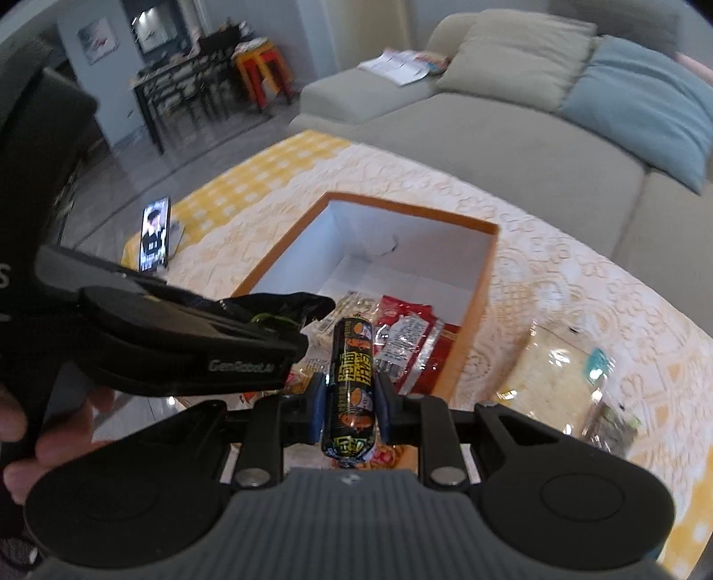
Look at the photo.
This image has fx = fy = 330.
small dark packet visible? (yes/no)

yes

Tell me: pixel column 470, row 155 or pixel column 68, row 231, which is nearer the camera?

pixel column 470, row 155

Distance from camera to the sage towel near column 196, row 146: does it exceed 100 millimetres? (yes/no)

not in this picture

Give me the range from the camera to pixel column 230, row 239. Roughly is fine.

573 millimetres

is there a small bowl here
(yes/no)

no

